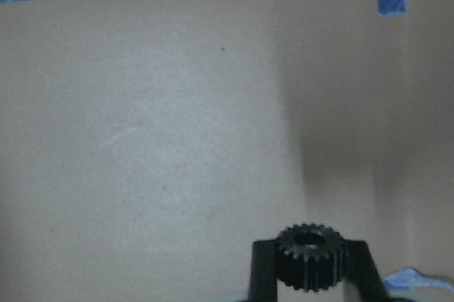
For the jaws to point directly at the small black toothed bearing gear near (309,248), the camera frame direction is up.
